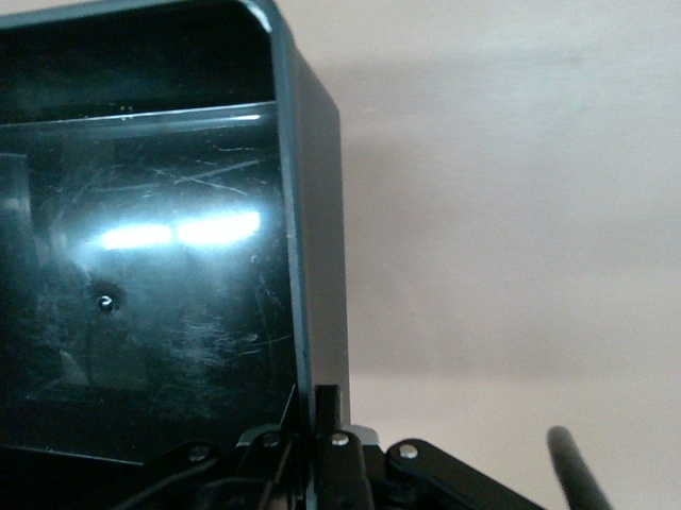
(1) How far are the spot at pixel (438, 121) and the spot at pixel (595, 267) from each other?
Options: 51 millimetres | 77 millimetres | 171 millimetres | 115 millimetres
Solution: 171 millimetres
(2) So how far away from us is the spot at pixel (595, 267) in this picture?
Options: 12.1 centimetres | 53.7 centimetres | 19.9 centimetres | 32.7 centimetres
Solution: 32.7 centimetres
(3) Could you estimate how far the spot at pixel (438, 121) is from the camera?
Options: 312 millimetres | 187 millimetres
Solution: 312 millimetres
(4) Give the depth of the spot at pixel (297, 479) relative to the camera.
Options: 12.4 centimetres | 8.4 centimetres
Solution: 12.4 centimetres
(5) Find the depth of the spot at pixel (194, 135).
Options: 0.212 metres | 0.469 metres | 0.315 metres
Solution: 0.212 metres
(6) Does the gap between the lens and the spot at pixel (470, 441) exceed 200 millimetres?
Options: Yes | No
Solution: Yes
